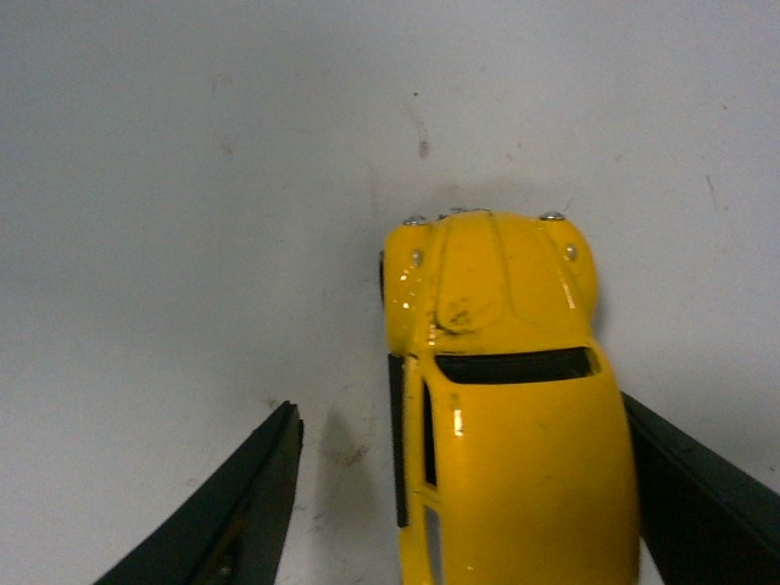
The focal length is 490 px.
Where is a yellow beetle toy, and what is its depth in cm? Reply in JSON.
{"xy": [512, 404], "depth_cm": 8.3}
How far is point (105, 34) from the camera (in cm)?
13.6
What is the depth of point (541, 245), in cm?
10.2
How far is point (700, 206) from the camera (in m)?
0.138
